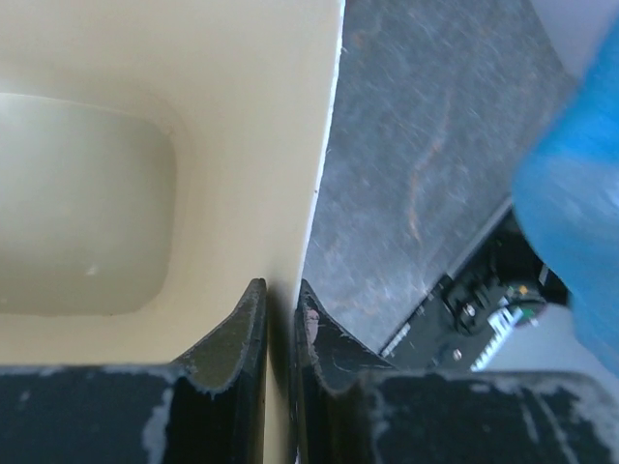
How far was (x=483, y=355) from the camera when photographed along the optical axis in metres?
0.521

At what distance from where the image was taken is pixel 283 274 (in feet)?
0.411

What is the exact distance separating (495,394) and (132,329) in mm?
331

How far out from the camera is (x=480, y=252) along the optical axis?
1.671ft

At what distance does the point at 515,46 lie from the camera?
536 millimetres

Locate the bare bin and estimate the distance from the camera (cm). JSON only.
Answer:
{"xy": [53, 203], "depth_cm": 30.0}

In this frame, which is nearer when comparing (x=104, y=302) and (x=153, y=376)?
(x=153, y=376)

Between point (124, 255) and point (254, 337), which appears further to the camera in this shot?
point (124, 255)

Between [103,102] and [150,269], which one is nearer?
[103,102]

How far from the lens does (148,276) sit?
13.13 inches

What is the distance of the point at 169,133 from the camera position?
0.324 meters

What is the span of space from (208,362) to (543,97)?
0.617 meters

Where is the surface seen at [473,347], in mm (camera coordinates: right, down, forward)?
(197, 139, 513)

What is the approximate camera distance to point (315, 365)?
74 millimetres

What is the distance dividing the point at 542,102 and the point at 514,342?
314mm

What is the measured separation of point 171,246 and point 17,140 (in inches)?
5.25

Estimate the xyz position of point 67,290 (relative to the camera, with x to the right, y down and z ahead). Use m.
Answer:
(-0.187, 0.045, 0.310)

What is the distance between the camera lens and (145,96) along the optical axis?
11.82 inches
